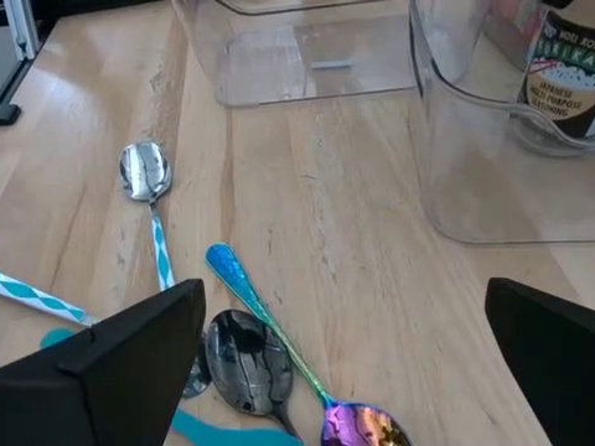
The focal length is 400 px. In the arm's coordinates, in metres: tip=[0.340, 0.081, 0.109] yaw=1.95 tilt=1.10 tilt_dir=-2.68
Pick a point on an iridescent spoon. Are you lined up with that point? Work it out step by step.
Iridescent spoon: at (357, 425)
Going straight down, the gripper lands at: (363, 410)
Gap right in the image ≈ -0.003 m
Gap up in the image ≈ -0.007 m
Image right, in the arm's axes = (cos(yaw), sin(yaw)) = (cos(1.95), sin(1.95)) = (-0.370, 0.929)
Image up, in the arm's axes = (-sin(yaw), cos(yaw)) = (-0.929, -0.370)
Move = gap right × image right + gap up × image up = -0.003 × (-0.370, 0.929) + (-0.007) × (-0.929, -0.370) = (0.008, 0.000) m
Goal = tip + move = (0.340, 0.081) + (0.008, 0.000) = (0.348, 0.081) m
Distance to move = √(0.008² + 0.000²) = 0.008 m
Lined up (within 0.02 m)? 0.008 < 0.02, so yes
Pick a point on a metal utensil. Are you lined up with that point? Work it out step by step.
Metal utensil: at (145, 171)
Going straight down, the gripper lands at: (363, 410)
Gap right in the image ≈ -0.143 m
Gap up in the image ≈ 0.166 m
Image right, in the arm's axes = (cos(yaw), sin(yaw)) = (cos(1.95), sin(1.95)) = (-0.370, 0.929)
Image up, in the arm's axes = (-sin(yaw), cos(yaw)) = (-0.929, -0.370)
Move = gap right × image right + gap up × image up = -0.143 × (-0.370, 0.929) + 0.166 × (-0.929, -0.370) = (-0.101, -0.194) m
Goal = tip + move = (0.340, 0.081) + (-0.101, -0.194) = (0.239, -0.113) m
Distance to move = √((-0.101)² + (-0.194)²) = 0.219 m
Lined up (within 0.02 m)? 0.219 ≥ 0.02, so no
